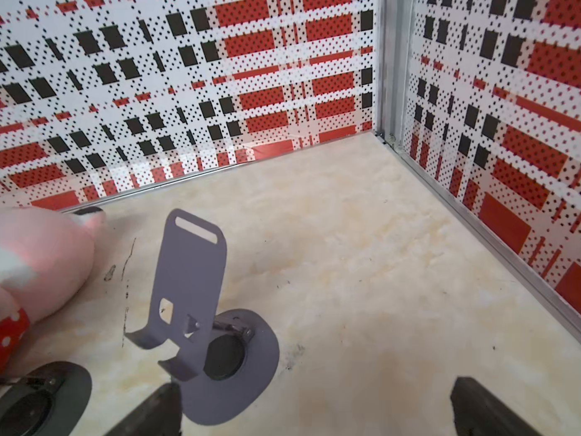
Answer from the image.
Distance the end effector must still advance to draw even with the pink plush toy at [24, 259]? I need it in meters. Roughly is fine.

About 0.14 meters along the axis.

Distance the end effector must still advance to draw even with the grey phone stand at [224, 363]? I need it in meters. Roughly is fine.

About 0.09 meters along the axis.

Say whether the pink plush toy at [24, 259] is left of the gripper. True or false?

true

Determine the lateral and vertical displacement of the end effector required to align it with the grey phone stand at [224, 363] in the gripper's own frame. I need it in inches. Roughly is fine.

Move 3 inches left and 3 inches down.

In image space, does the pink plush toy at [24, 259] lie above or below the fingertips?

In the picture, the pink plush toy at [24, 259] is above the fingertips.

